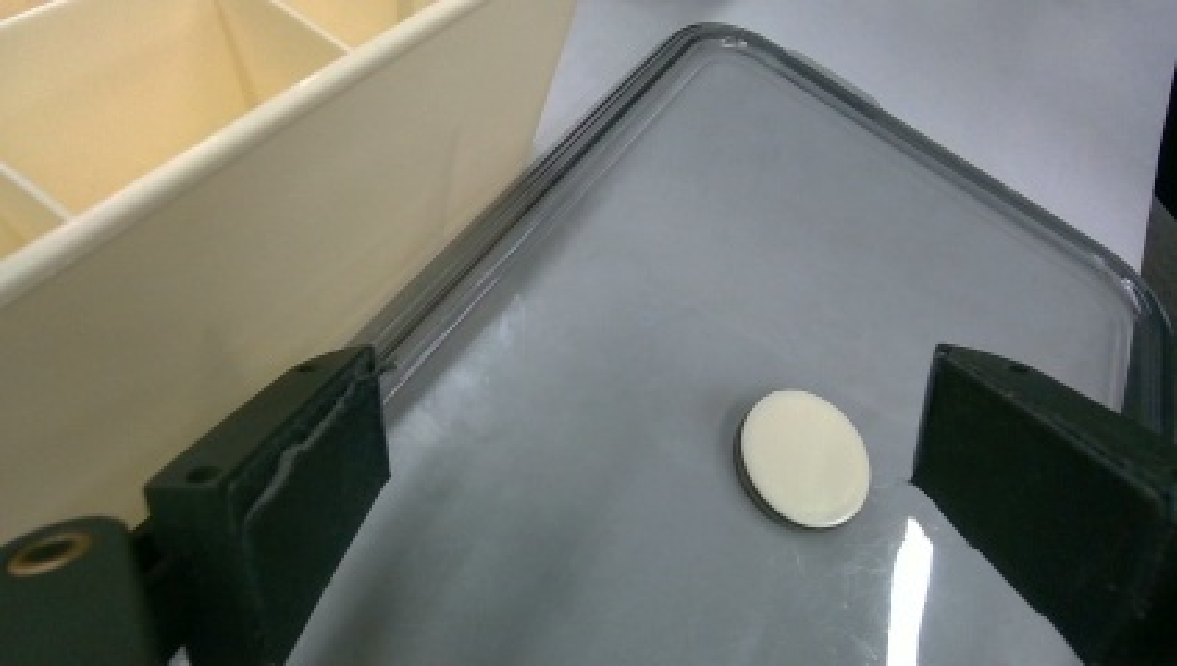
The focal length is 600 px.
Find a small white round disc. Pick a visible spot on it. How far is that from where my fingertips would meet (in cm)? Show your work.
Where the fingertips would meet: pixel (640, 373), depth: about 11.4 cm
Small white round disc: pixel (803, 459), depth: about 15.0 cm
Forward = object depth - fingertip depth = 15.0 - 11.4 = 3.6 cm
Right of the fingertips: about 4.4 cm
Down from the fingertips: about 2.4 cm
Distance = sqrt(forward^2 + right^2 + down^2) = sqrt(3.6^2 + 4.4^2 + 2.4^2) = 6.2 cm
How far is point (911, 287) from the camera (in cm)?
19.4
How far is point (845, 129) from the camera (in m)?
0.224
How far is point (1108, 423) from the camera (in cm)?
6.5
